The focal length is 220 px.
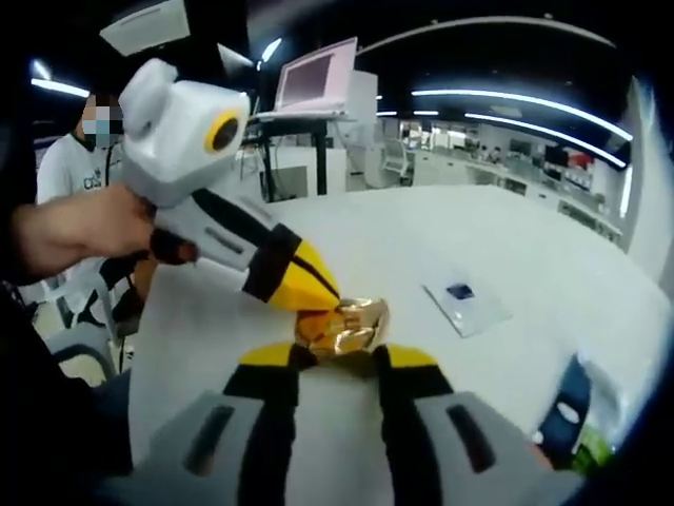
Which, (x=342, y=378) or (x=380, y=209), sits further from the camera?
(x=380, y=209)

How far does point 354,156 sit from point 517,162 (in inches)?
126.33

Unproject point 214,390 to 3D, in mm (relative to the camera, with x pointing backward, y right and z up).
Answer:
(-93, -69, -79)

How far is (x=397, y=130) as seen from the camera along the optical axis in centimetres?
444.8

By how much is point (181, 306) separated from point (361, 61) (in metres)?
4.917

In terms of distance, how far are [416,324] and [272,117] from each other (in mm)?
407

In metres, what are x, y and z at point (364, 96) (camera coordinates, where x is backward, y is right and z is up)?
(-3.603, 0.571, 3.051)

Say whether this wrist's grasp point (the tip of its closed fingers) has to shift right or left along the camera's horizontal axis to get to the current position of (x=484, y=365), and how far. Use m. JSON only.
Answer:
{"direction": "right", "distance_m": 0.085}

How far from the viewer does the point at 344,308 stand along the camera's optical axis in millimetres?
146

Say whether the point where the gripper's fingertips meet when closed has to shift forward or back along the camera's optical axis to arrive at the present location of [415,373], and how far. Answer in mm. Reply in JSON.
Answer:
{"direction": "back", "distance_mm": 48}

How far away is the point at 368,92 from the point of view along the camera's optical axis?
3.574 m

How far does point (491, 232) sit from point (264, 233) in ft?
1.123

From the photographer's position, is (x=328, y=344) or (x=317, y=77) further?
(x=317, y=77)

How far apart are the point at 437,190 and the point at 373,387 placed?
560mm

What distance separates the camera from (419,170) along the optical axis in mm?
2615

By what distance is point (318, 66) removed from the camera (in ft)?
1.591

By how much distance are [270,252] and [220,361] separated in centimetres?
7.7

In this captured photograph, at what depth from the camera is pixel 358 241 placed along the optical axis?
0.260 m

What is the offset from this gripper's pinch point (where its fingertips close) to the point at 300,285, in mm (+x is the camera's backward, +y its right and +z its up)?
(-3, -32, 35)

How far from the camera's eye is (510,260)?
218 millimetres

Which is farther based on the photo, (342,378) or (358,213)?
(358,213)

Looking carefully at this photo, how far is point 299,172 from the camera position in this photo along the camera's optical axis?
1764 millimetres

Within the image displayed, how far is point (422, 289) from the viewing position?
0.180 m

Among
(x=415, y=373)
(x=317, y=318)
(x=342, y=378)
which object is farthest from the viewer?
(x=317, y=318)

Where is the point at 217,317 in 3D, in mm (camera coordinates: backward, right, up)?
(-145, -89, -51)

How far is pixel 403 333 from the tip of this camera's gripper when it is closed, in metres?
0.036

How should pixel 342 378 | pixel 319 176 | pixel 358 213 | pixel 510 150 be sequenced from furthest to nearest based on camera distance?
1. pixel 510 150
2. pixel 319 176
3. pixel 358 213
4. pixel 342 378
